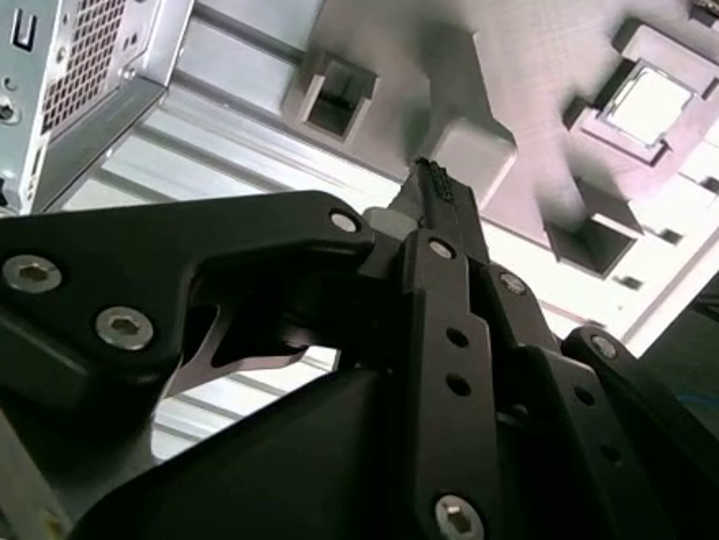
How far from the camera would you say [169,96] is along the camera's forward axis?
36.9cm

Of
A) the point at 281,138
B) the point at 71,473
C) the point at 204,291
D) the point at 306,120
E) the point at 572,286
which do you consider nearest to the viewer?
the point at 71,473

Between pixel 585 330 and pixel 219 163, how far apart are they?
12.00 inches

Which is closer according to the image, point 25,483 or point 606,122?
point 25,483

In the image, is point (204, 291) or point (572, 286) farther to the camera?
point (572, 286)

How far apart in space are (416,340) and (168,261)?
3.6cm

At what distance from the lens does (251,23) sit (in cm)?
34.4

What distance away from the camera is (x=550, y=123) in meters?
0.355

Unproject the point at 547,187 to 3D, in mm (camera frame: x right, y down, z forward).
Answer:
(111, -49, 378)

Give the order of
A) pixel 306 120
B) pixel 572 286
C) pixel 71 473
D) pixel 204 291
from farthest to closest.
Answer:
pixel 572 286, pixel 306 120, pixel 204 291, pixel 71 473

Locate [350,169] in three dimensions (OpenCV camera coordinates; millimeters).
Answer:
(-5, -60, 389)

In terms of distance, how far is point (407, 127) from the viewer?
363 millimetres

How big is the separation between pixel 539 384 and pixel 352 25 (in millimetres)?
279

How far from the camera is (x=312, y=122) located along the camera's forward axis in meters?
0.326

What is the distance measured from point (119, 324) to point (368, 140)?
0.306 meters

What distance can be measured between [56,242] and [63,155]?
20.5 cm

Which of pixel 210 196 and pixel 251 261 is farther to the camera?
pixel 210 196

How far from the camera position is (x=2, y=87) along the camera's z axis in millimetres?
192

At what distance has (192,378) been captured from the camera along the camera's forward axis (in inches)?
4.20

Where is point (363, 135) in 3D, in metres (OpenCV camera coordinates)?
(0.003, -0.077, 0.369)

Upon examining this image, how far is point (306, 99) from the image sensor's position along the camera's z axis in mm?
320

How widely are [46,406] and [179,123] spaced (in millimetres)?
327

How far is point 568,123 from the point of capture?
1.139 ft
